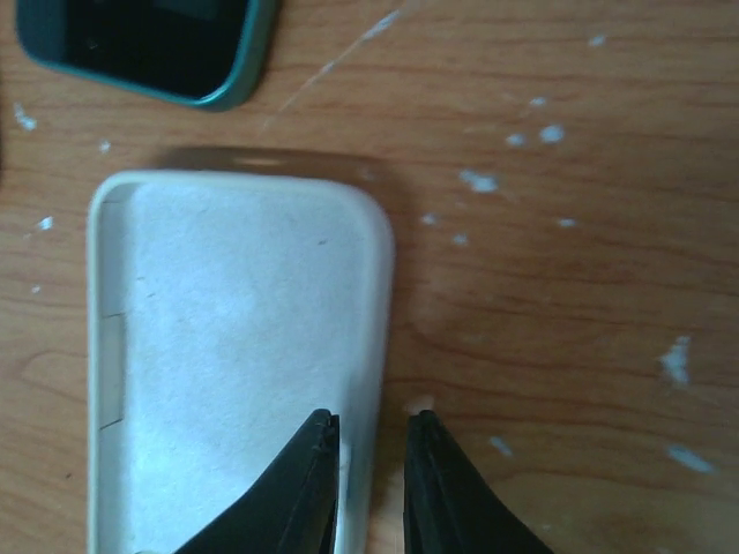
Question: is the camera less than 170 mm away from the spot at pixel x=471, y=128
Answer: yep

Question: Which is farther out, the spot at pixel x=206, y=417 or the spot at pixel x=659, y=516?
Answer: the spot at pixel x=206, y=417

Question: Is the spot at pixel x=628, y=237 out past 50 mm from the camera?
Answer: yep

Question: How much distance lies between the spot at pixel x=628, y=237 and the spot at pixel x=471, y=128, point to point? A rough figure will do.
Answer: about 35 mm

